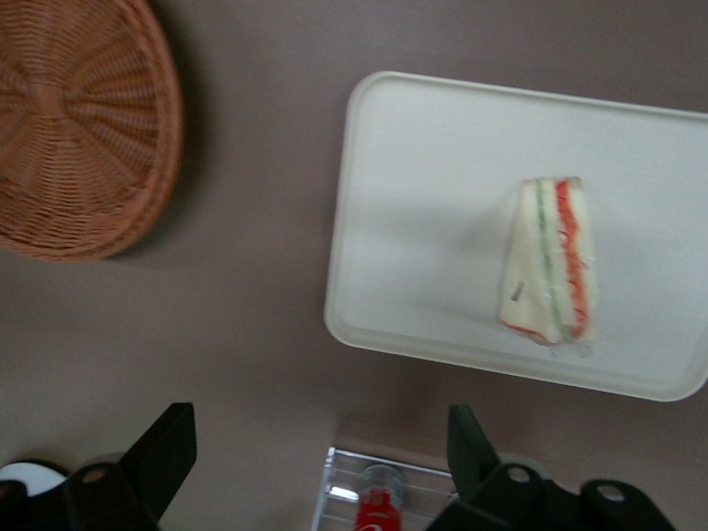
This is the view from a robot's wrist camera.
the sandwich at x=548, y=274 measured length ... 0.16 meters
